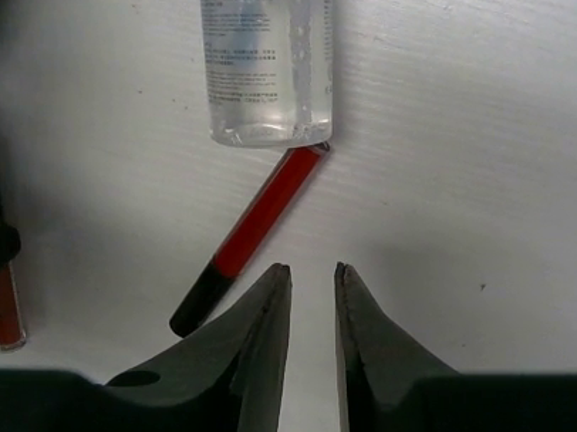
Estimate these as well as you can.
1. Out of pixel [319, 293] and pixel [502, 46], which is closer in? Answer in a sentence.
Of pixel [319, 293] and pixel [502, 46], the one in front from the camera's view is pixel [502, 46].
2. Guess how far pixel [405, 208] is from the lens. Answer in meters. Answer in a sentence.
The image puts pixel [405, 208] at a depth of 0.209 meters.
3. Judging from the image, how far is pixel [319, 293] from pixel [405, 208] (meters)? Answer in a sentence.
Pixel [319, 293] and pixel [405, 208] are 0.052 meters apart.
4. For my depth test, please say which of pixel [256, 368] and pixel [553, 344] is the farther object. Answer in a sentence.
Comparing how far pixel [256, 368] and pixel [553, 344] are from the camera, the farther is pixel [553, 344].
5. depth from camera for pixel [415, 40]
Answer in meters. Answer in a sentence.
Pixel [415, 40] has a depth from the camera of 0.188 meters.
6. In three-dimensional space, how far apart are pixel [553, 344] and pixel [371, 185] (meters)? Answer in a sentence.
In the real scene, pixel [553, 344] and pixel [371, 185] are separated by 0.097 meters, point to point.
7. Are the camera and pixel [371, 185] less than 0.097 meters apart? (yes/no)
No.
